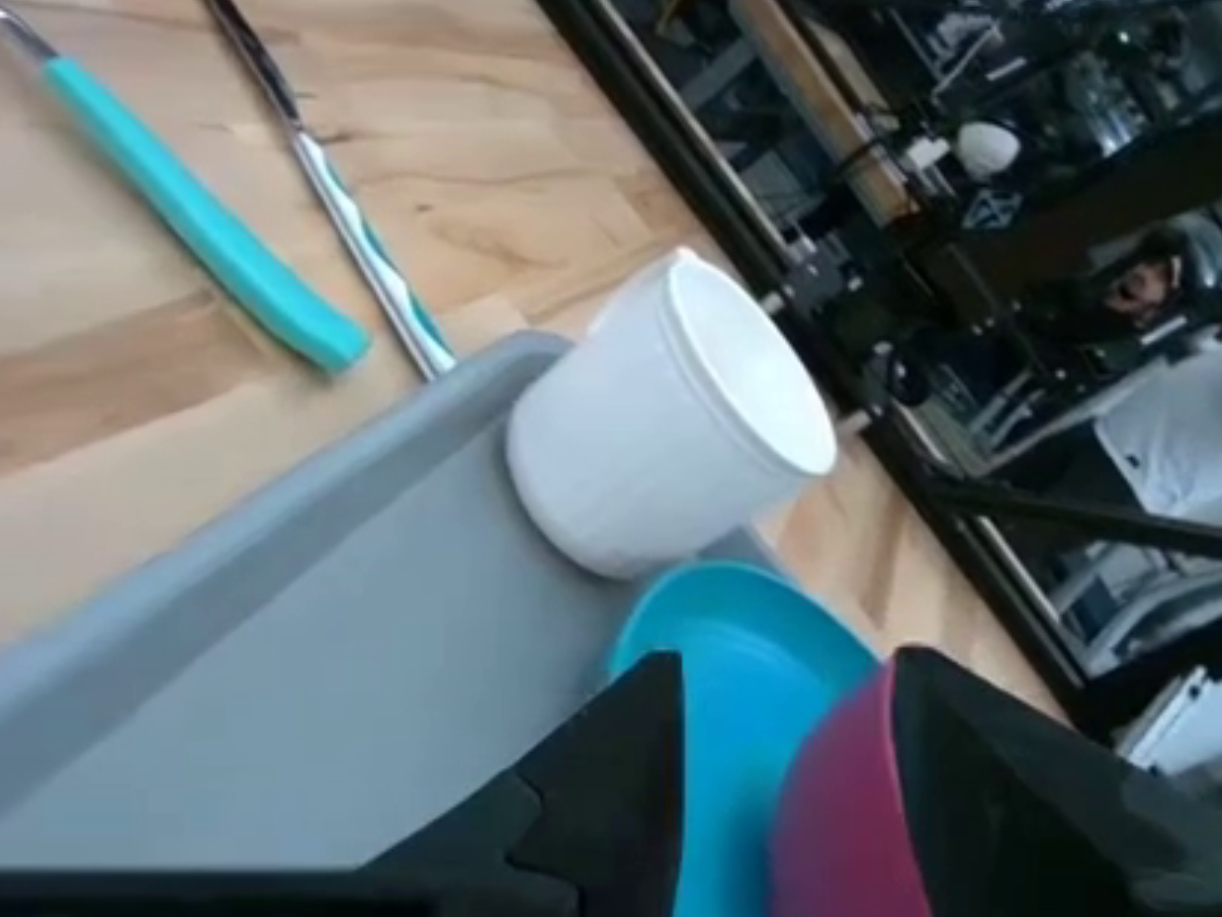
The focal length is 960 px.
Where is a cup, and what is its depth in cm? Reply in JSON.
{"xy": [668, 428], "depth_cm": 29.4}
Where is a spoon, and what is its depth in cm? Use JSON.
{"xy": [306, 324], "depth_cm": 27.9}
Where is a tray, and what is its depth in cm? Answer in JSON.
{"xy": [321, 669], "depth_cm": 23.5}
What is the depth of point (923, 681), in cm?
9.6
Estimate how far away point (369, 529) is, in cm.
27.1
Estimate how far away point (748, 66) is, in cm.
185.0
